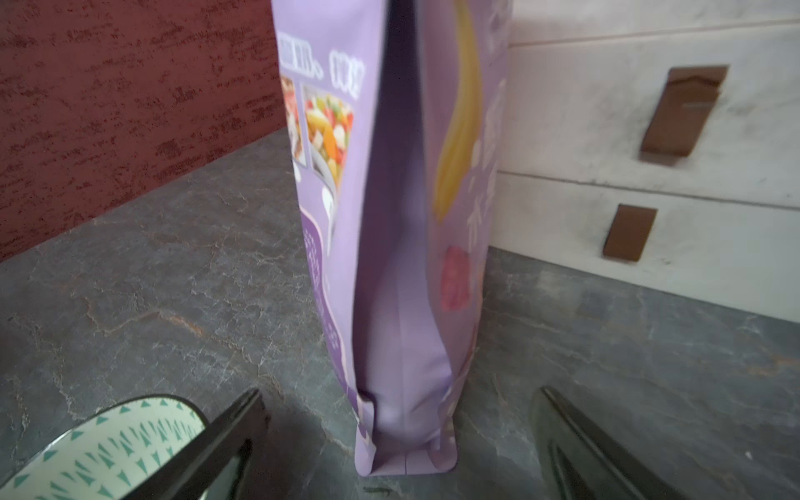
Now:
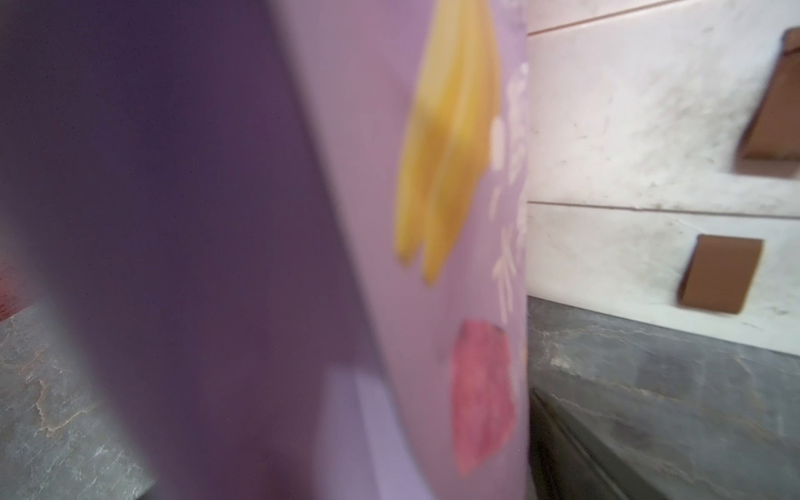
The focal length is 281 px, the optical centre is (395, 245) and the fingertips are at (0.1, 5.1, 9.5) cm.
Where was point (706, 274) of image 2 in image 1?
[620, 232]
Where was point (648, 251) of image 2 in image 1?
[586, 215]
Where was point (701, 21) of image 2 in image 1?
[623, 55]
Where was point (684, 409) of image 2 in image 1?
[594, 323]
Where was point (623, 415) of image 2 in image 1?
[554, 326]
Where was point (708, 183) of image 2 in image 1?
[624, 166]
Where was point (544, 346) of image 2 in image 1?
[507, 284]
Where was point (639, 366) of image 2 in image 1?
[571, 298]
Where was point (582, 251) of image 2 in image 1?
[543, 213]
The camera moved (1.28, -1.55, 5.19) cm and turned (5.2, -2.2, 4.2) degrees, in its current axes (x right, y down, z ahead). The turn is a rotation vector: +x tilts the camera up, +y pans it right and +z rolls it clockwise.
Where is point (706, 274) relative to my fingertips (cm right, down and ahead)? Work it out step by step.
Same point in image 1: (620, 232)
Lens distortion: small
Corrected for the turn = (620, 232) rotated by (-5.2, 2.2, -4.2) degrees = (637, 240)
Shift in x = 637 - 706 = -69 px
Pixels from centre = 637 - 395 = 242 px
Depth = (focal length · move right - pixels from centre · move ahead) / shift = (281 · 1.28 - 242 · 5.19) / (-69) = (359.68 - 1255.98) / (-69) = -896.3 / (-69) = 13.0 cm
Right of the camera = (x - centre x) · depth / focal length = (706 - 395) · 13.0 / 281 = 14.4 cm
Down from the camera = (y - centre y) · depth / focal length = (274 - 245) · 13.0 / 281 = 1.3 cm
From the fingertips = (right, down, depth) - fingertips = (14.4, 1.3, 13.0) - (0.1, 5.1, 9.5) = (14.3, -3.8, 3.5) cm
Is that point where the fingertips would close? no
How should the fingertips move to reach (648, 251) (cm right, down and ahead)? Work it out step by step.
Same point in image 1: (586, 215)
Lens distortion: small
Corrected for the turn = (586, 215) rotated by (-5.2, 2.2, -4.2) degrees = (599, 226)
Shift in x = 599 - 648 = -49 px
Pixels from centre = 599 - 395 = 204 px
Depth = (focal length · move right - pixels from centre · move ahead) / shift = (281 · 1.28 - 204 · 5.19) / (-49) = (359.68 - 1058.76) / (-49) = -699.08 / (-49) = 14.3 cm
Right of the camera = (x - centre x) · depth / focal length = (648 - 395) · 14.3 / 281 = 12.9 cm
Down from the camera = (y - centre y) · depth / focal length = (251 - 245) · 14.3 / 281 = 0.3 cm
From the fingertips = (right, down, depth) - fingertips = (12.9, 0.3, 14.3) - (0.1, 5.1, 9.5) = (12.8, -4.8, 4.8) cm
Is that point where the fingertips would close? no
